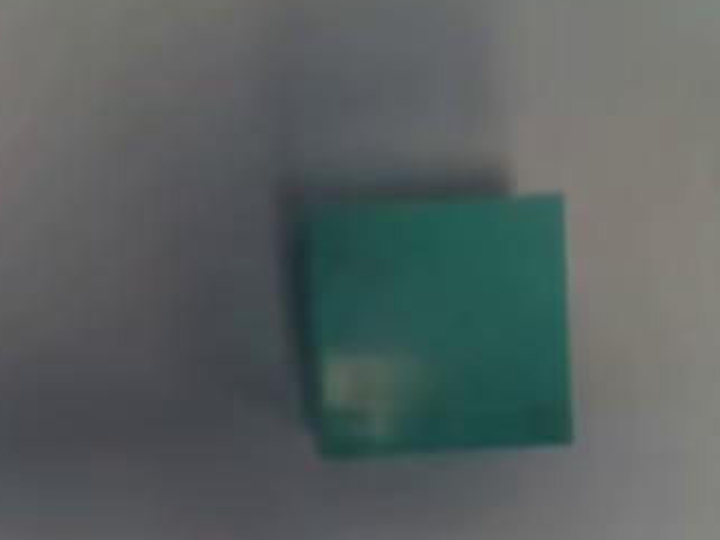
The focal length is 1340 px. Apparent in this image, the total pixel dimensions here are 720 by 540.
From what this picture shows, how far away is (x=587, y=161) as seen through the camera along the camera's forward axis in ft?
0.750

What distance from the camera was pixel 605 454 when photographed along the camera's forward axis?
0.743 ft

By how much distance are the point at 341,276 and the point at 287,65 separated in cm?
4.0

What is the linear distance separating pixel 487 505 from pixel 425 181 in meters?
0.055

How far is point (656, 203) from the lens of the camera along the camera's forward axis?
229 mm

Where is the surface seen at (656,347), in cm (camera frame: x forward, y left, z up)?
(22.8, -4.9, -1.3)

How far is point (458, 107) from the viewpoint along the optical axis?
22.8cm

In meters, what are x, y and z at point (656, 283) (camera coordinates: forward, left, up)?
(0.228, -0.049, -0.002)

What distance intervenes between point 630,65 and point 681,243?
3.0cm

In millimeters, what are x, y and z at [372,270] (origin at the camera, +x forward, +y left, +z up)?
(209, -2, 0)

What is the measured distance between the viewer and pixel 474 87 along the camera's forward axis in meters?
0.228

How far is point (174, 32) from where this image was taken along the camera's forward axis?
0.741 ft

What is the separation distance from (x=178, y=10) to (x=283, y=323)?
2.15 inches

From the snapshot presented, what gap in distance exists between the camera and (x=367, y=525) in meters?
0.224

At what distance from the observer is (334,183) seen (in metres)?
0.225

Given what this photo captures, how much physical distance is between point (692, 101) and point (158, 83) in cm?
8.8

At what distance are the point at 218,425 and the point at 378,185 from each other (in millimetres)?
48

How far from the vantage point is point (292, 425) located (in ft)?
0.734
